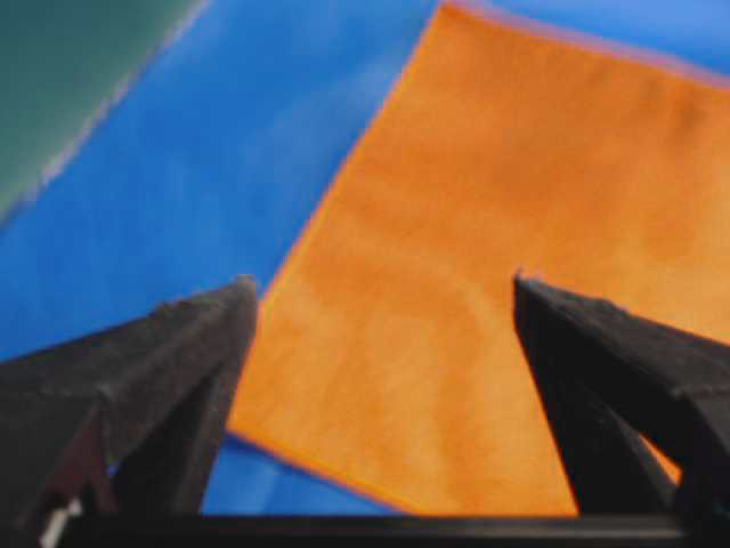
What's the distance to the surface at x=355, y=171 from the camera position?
368 millimeters
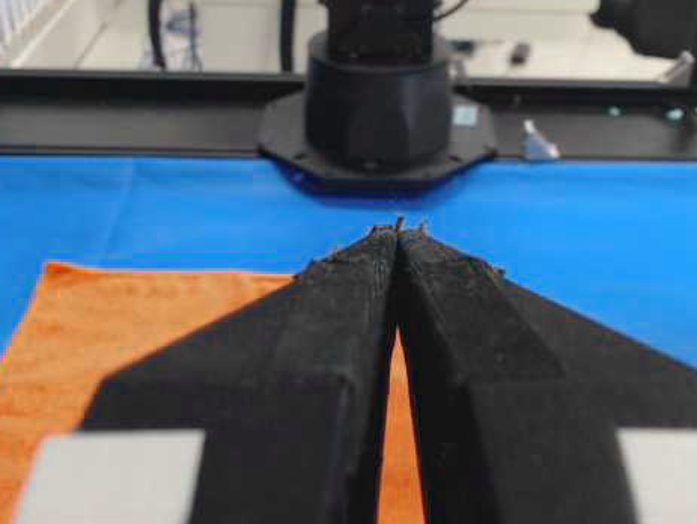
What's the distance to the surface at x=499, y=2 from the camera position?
1275 millimeters
